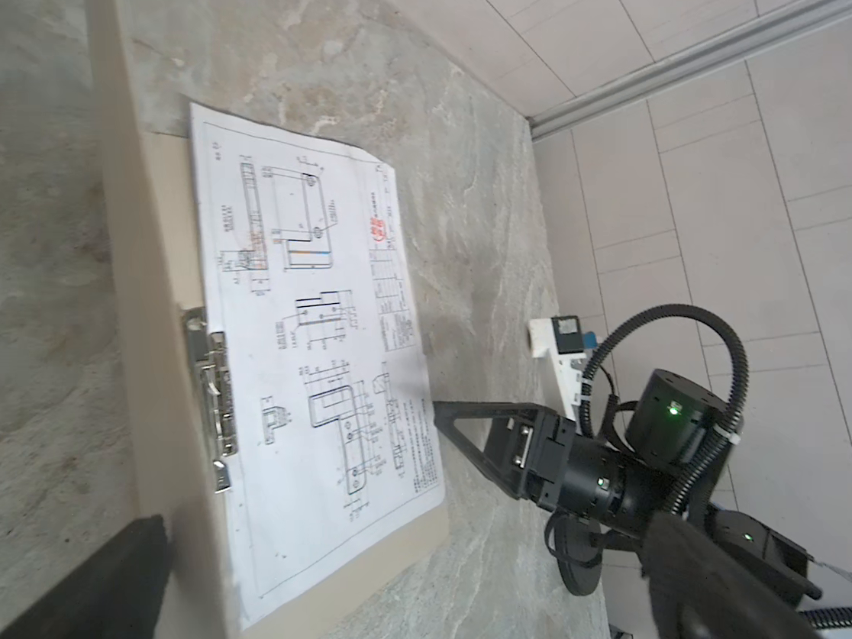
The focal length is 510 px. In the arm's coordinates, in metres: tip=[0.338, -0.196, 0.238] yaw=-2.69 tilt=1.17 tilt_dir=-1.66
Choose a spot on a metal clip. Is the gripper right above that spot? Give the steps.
Metal clip: pixel (205, 343)
Where the gripper would land: (11, 525)
Gap right in the picture ≈ 0.072 m
Gap up in the picture ≈ 0.089 m
Picture right, in the arm's axes = (cos(yaw), sin(yaw)) = (cos(-2.69), sin(-2.69)) = (-0.900, -0.436)
Picture up, in the arm's axes = (-sin(yaw), cos(yaw)) = (0.436, -0.900)
Move = gap right · picture right + gap up · picture up = 0.072 · (-0.900, -0.436) + 0.089 · (0.436, -0.900) = (-0.026, -0.111) m
Target = tip + move = (0.338, -0.196) + (-0.026, -0.111) = (0.312, -0.307) m
Distance to move = √((-0.026)² + (-0.111)²) = 0.114 m
Lined up (within 0.02 m)? 0.114 ≥ 0.02, so no
